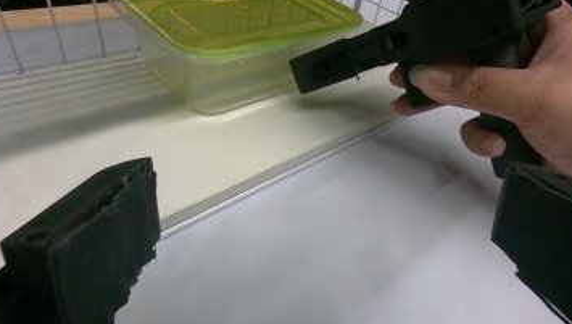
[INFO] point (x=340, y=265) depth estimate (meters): 0.176
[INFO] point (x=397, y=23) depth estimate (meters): 0.170
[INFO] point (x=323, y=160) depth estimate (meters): 0.233
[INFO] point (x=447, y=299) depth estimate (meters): 0.171
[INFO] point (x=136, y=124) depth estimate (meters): 0.208
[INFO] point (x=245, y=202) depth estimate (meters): 0.197
